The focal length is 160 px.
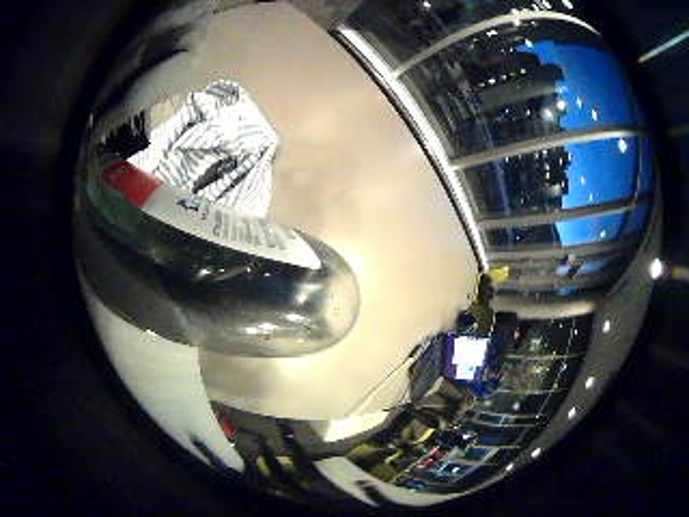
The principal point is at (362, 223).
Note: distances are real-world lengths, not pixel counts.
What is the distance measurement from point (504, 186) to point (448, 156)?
0.93 m

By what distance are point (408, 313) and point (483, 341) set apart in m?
0.46

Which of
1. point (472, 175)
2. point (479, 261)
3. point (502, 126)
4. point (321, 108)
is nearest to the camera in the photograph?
point (321, 108)

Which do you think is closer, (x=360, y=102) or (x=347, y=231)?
(x=347, y=231)

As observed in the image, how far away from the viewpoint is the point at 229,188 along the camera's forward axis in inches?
6.53

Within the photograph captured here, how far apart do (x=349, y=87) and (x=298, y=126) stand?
227 mm

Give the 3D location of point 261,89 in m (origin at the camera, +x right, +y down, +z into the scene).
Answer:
(-0.213, -0.258, 0.231)

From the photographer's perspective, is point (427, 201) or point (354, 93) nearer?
point (354, 93)

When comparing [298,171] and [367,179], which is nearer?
[298,171]

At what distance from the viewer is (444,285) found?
639 mm

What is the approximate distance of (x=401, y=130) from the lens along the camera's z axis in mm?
520

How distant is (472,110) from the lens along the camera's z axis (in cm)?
132.7

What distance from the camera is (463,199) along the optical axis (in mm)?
1954

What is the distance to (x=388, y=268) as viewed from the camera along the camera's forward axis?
419mm

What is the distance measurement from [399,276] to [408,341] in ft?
0.81

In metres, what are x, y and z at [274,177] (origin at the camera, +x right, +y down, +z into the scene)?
(-0.163, -0.069, 0.257)

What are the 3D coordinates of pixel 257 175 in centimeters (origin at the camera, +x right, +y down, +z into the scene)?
(-15.7, -5.9, 20.0)

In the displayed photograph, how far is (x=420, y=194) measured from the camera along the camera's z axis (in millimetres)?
557

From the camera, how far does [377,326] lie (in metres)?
0.37

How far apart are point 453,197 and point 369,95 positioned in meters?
1.71

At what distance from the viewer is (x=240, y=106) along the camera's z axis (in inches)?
5.68

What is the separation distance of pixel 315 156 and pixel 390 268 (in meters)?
0.33

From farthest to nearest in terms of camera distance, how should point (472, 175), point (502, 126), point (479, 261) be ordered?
point (479, 261) > point (472, 175) > point (502, 126)
